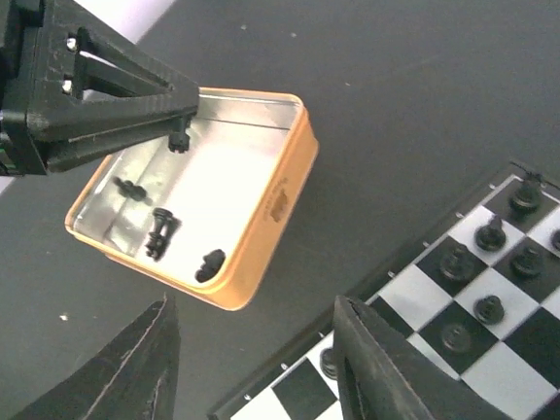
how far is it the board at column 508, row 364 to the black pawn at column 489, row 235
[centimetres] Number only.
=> 7.2
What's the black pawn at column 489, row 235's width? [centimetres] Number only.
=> 1.8
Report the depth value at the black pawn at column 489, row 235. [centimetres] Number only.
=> 23.3
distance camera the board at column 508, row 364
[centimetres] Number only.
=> 20.7
